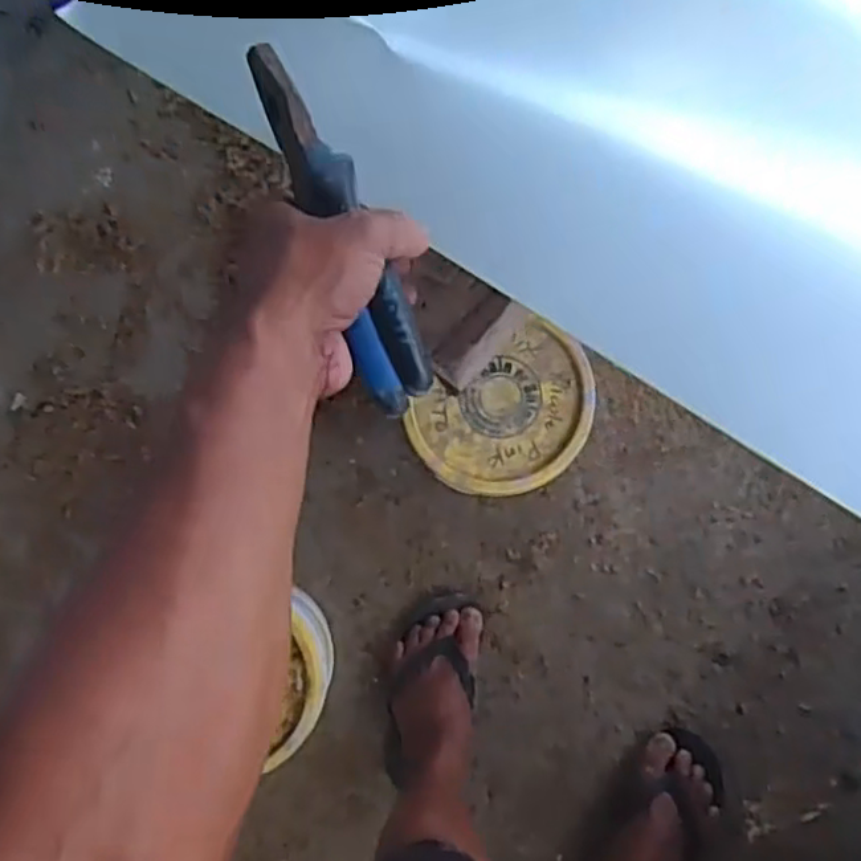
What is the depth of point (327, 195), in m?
0.416
